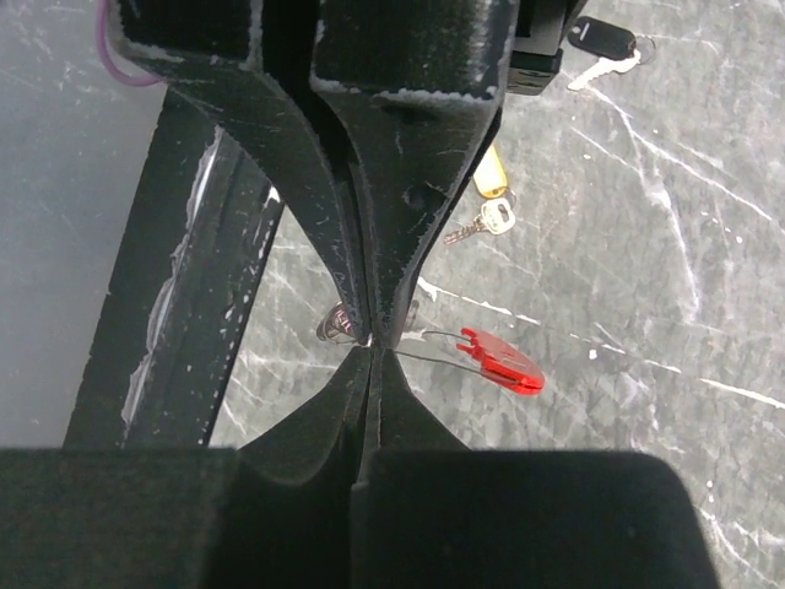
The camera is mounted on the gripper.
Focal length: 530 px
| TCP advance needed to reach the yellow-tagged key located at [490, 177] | 232 millimeters. |
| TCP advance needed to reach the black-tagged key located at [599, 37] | 302 millimeters. |
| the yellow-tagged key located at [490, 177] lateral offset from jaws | Right: 75 millimeters. |
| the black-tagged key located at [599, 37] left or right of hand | Right. |
